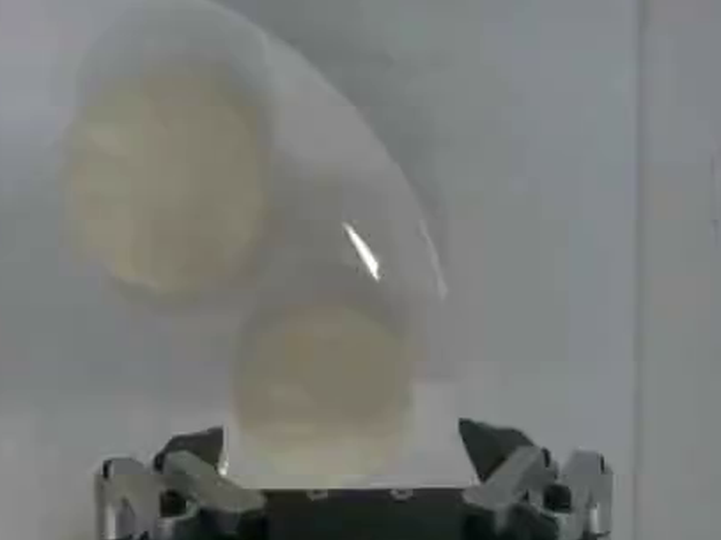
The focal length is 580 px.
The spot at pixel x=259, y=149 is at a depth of 25.4 cm.
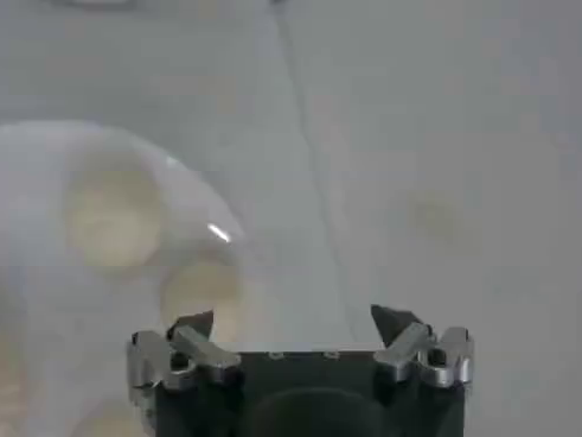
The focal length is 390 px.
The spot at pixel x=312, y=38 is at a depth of 52.5 cm.
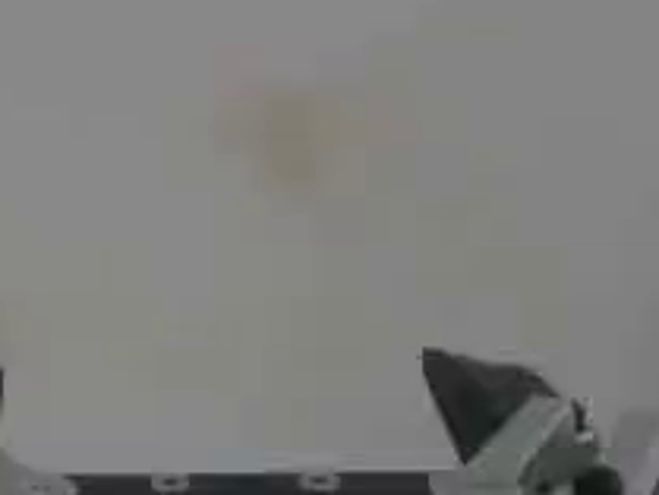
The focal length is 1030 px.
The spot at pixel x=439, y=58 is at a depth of 70.3 cm.
